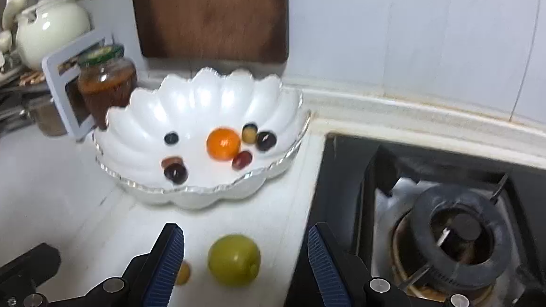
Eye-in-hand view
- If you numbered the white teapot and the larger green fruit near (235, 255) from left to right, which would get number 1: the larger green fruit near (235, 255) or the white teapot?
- the white teapot
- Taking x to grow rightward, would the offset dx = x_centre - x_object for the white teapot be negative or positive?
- positive
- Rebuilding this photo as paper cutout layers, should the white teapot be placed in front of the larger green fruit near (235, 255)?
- no
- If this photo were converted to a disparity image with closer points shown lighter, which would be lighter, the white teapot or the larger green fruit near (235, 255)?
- the larger green fruit
